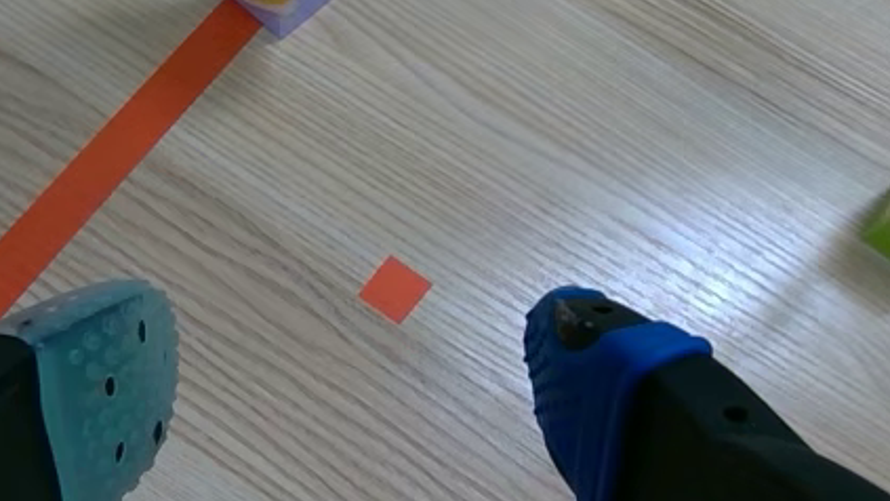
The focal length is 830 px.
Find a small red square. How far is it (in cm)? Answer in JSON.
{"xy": [394, 289], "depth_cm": 31.3}
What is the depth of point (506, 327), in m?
0.31
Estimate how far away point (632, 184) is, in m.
0.34
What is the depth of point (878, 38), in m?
0.39
